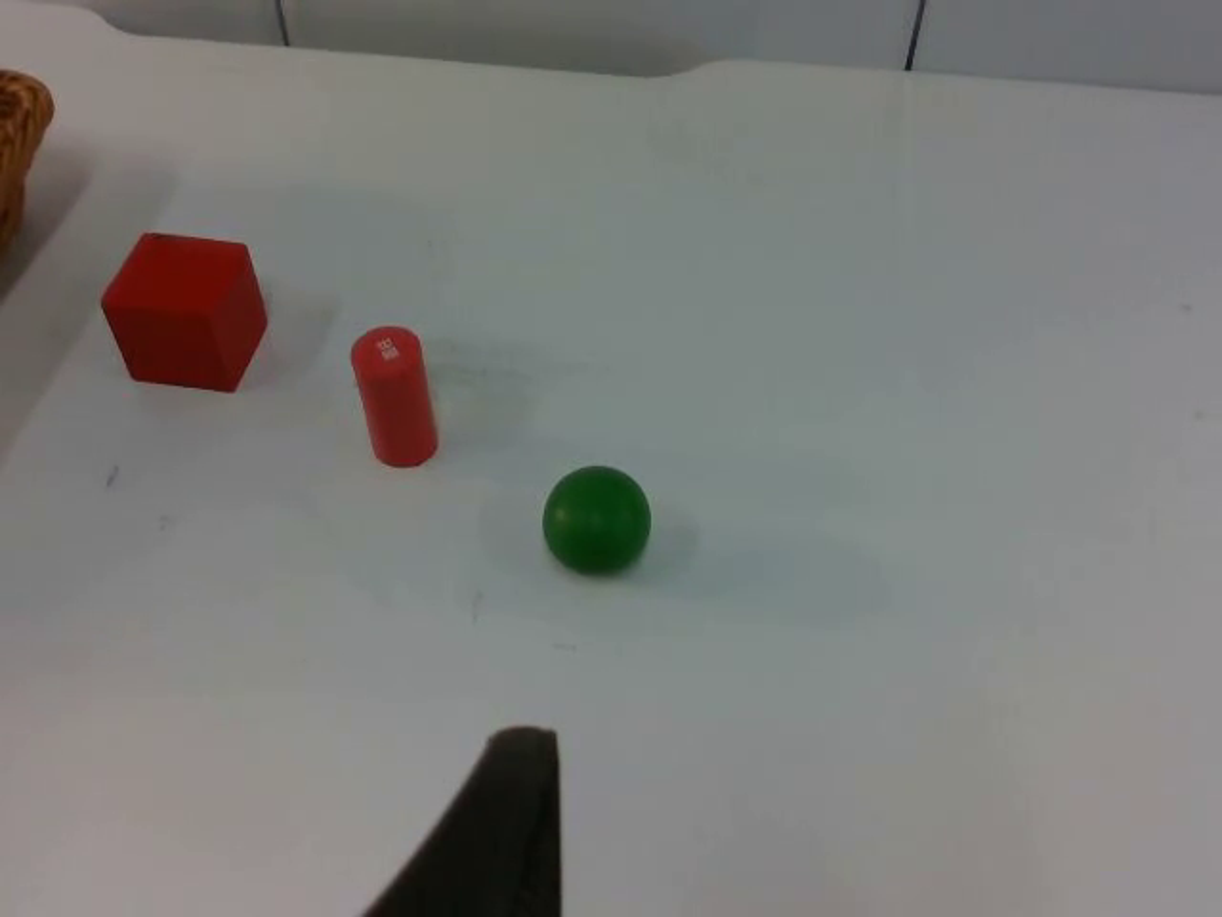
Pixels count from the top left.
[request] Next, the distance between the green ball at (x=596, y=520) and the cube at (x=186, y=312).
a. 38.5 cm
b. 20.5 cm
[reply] b
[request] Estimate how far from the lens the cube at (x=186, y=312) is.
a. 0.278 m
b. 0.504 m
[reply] b
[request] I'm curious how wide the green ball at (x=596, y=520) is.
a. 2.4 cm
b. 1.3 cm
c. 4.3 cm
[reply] c
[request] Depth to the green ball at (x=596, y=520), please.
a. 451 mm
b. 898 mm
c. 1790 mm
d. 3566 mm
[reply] a
